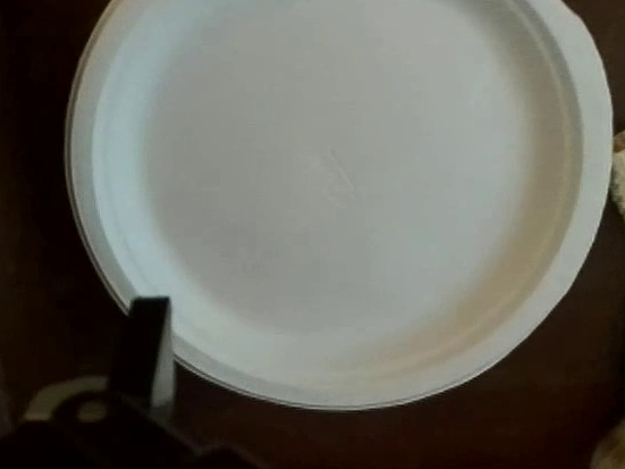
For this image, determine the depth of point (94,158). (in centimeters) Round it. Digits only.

39

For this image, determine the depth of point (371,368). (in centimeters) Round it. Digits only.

46

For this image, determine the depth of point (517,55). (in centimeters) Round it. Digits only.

39

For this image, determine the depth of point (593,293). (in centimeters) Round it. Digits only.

45

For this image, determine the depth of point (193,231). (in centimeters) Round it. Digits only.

43

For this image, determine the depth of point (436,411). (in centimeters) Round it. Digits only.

48

